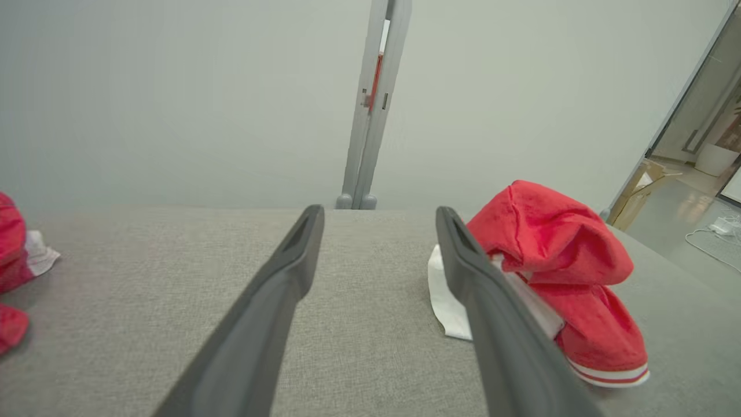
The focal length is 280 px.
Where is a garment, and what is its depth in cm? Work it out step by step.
Position in the image: (556, 278)
Endpoints: (548, 304), (623, 247)
Size in the image = sqrt((623 - 548)^2 + (304 - 247)^2) = 94 px
Physical size ≈ 7.4 cm
Distance from the camera = focal length * physical size / size in the image = 280 * 7.4 / 94 = 22.0 cm
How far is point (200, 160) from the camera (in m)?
0.601
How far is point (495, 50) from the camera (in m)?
0.640
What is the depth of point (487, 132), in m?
0.746
